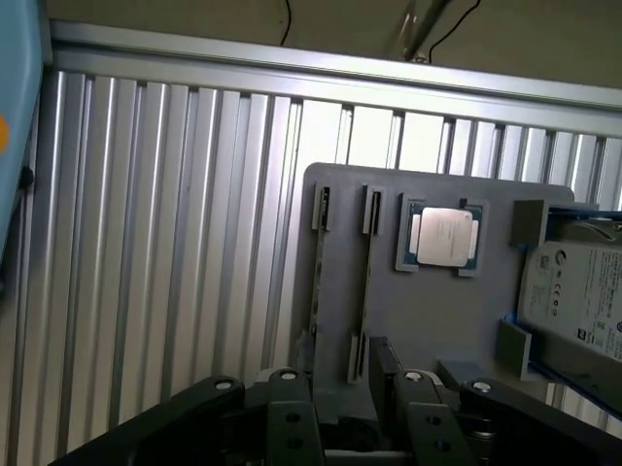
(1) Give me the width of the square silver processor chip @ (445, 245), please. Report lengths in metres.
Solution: My estimate is 0.043 metres.
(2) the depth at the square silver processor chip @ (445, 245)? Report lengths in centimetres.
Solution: I'd estimate 27.9 centimetres.
